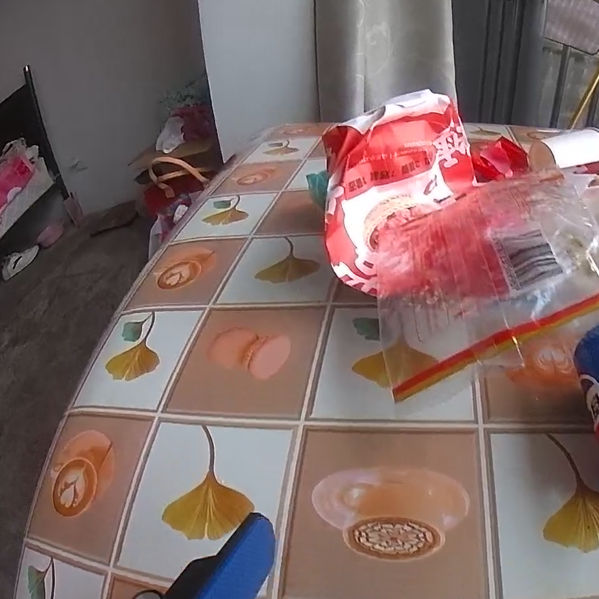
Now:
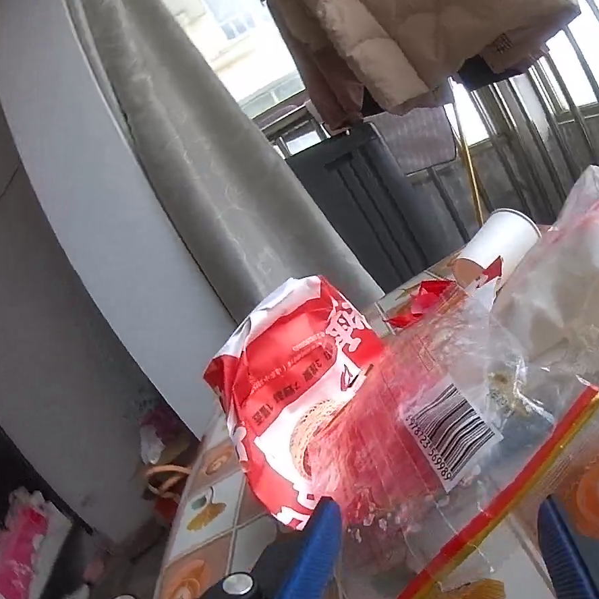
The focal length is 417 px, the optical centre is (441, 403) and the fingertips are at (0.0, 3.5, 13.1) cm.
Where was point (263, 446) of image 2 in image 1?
[346, 209]
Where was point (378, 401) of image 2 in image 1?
[468, 219]
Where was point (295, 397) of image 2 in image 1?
[387, 182]
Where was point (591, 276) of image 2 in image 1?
out of view
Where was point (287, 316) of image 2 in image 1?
[411, 117]
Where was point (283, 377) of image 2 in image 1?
[385, 162]
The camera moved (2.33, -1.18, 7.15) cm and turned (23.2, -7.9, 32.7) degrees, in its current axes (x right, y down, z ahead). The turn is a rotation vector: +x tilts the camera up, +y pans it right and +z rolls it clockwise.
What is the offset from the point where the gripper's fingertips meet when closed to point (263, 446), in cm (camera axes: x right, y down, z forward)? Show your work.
Same point in image 1: (346, 209)
Lens distortion: too large to triangulate
Depth ≈ 21.1 cm
Right of the camera ≈ -9.7 cm
Down from the camera ≈ 2.4 cm
Offset = (right, down, depth) − fingertips = (-9.7, 2.4, 21.1) − (0.0, 3.5, 13.1) = (-9.7, -1.1, 8.0) cm
Is that point where the fingertips would close? no
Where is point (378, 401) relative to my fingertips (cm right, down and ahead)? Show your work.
Same point in image 1: (468, 219)
Lens distortion: too large to triangulate
Depth ≈ 19.3 cm
Right of the camera = (x − centre x) × depth / focal length = (378 − 441) × 19.3 / 417 = -2.9 cm
Down from the camera = (y − centre y) × depth / focal length = (401 − 403) × 19.3 / 417 = -0.1 cm
Offset = (right, down, depth) − fingertips = (-2.9, -0.1, 19.3) − (0.0, 3.5, 13.1) = (-2.9, -3.6, 6.2) cm
Is that point where the fingertips would close? no
